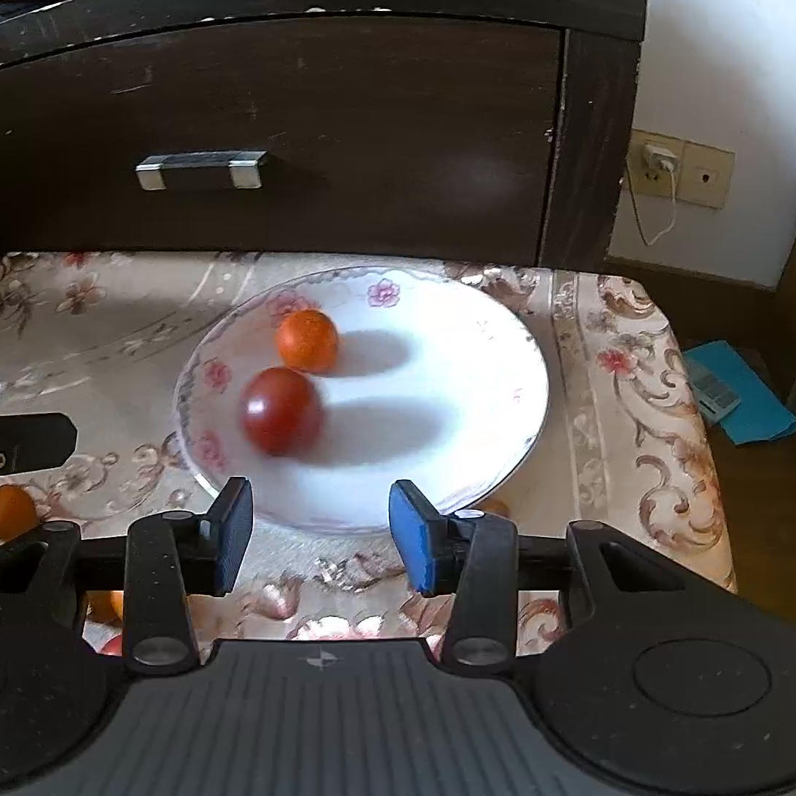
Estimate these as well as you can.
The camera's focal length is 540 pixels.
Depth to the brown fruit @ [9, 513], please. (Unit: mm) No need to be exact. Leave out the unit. 233
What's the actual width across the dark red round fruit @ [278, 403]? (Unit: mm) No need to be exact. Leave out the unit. 38
